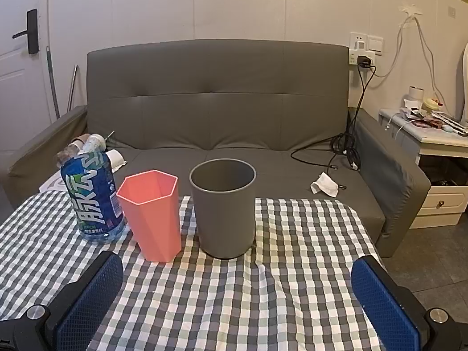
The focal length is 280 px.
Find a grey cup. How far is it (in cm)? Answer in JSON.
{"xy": [222, 241], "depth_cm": 29.9}
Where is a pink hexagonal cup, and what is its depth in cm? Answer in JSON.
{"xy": [148, 214], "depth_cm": 26.5}
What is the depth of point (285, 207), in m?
0.403
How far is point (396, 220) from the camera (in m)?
0.709
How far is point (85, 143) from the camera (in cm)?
99.9
